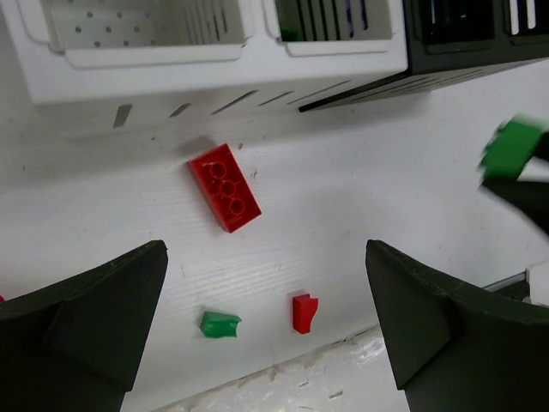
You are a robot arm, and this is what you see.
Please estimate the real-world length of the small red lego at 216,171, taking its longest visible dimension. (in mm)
63 mm
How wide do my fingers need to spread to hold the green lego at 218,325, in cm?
1.9 cm
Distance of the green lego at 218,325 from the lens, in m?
0.277 m
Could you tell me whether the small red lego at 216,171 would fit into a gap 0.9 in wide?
no
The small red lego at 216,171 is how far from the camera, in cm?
26.1 cm
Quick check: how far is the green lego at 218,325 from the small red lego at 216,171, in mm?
127 mm
